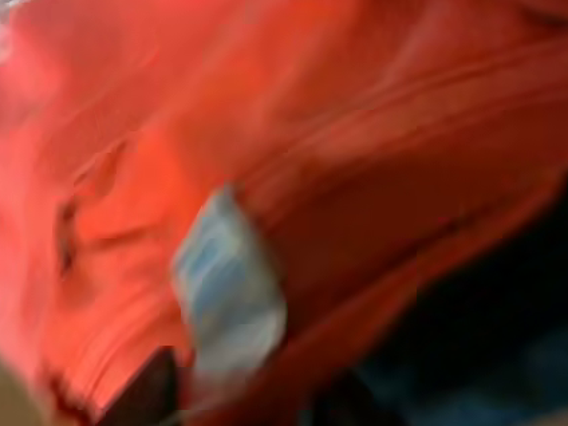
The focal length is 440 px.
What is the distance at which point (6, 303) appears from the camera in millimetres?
148

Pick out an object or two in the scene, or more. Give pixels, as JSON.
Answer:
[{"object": "white label", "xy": [225, 283]}]

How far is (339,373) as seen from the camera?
0.077m

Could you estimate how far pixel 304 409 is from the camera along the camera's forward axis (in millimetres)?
74

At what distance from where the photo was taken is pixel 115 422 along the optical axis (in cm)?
6.0

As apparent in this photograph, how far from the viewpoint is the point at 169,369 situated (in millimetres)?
80
